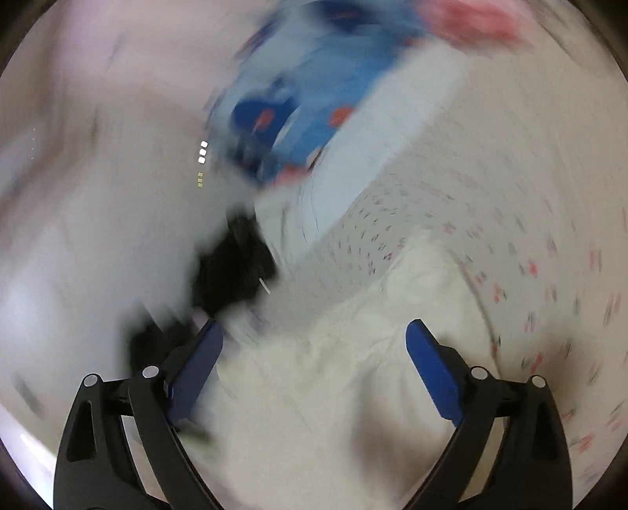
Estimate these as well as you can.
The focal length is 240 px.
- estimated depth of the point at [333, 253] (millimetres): 586
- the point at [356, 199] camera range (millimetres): 598
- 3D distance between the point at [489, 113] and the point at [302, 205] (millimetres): 641
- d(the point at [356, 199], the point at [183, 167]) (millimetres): 1066
